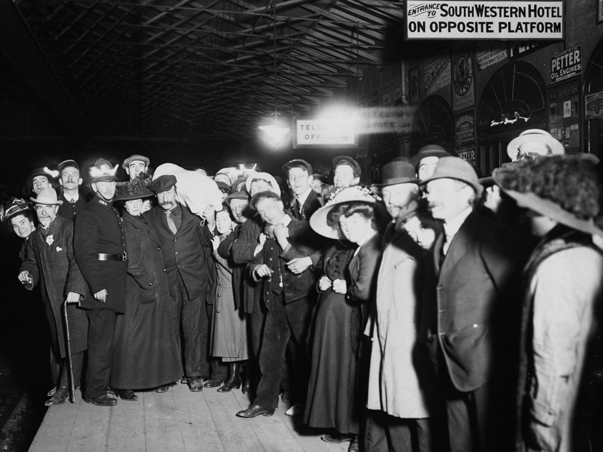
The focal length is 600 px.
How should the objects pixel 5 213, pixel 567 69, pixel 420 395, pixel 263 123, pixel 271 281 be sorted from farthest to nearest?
pixel 263 123 → pixel 567 69 → pixel 5 213 → pixel 271 281 → pixel 420 395

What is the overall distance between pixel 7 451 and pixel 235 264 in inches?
109

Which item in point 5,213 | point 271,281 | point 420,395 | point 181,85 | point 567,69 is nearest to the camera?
point 420,395

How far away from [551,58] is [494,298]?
5.83m

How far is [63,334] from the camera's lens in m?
5.00

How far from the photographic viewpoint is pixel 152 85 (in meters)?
16.3

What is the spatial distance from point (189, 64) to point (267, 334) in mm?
11199

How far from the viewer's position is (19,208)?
212 inches

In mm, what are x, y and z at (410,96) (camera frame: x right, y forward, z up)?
(2161, 11837, 2567)

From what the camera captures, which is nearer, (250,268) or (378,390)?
(378,390)

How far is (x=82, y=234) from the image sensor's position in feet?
16.0

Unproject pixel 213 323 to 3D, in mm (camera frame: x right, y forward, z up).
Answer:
(-779, 5324, -864)

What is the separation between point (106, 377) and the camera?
4937 mm

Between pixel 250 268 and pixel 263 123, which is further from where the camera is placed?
pixel 263 123

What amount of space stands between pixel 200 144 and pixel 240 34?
1384cm

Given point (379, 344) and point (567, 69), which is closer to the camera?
point (379, 344)

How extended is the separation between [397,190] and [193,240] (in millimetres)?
2442

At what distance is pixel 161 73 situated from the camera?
47.3ft

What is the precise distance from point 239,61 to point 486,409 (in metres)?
12.8

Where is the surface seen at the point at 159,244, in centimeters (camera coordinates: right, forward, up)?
(-124, 523, -16)

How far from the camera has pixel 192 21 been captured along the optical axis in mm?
11960

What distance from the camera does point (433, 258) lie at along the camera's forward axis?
2.81m

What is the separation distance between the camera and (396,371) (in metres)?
3.10
